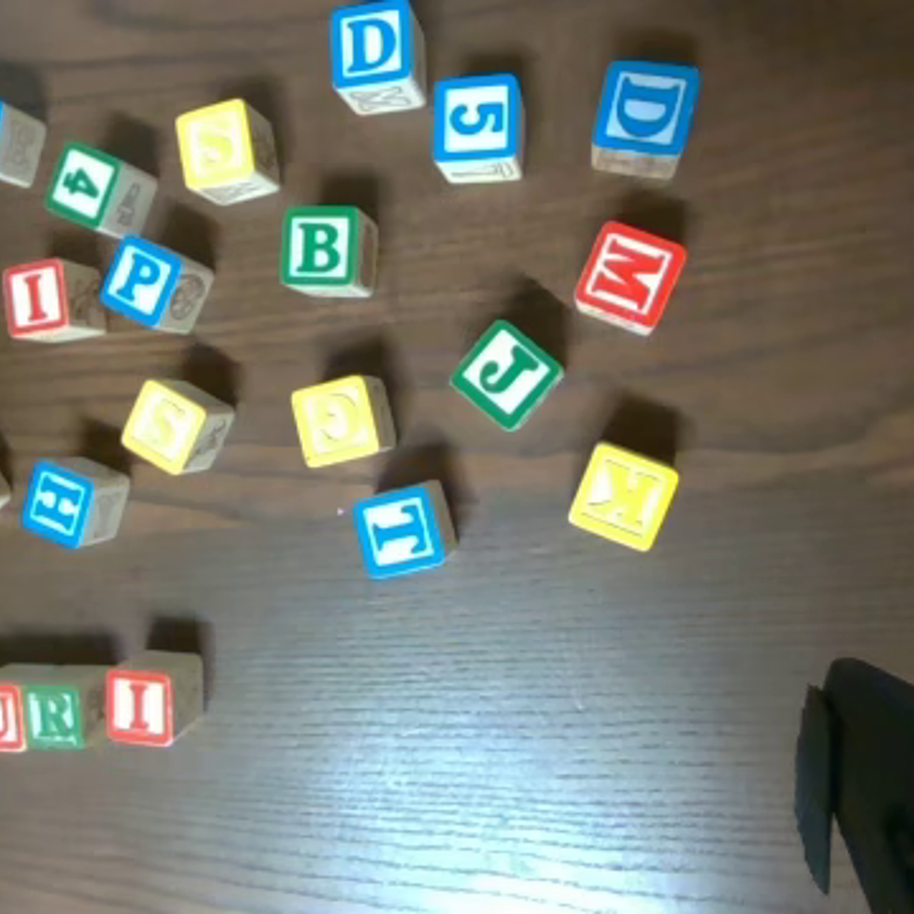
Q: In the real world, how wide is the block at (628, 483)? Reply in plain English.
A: 0.030m or so.
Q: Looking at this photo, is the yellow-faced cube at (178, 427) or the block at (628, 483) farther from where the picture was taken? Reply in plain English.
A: The yellow-faced cube.
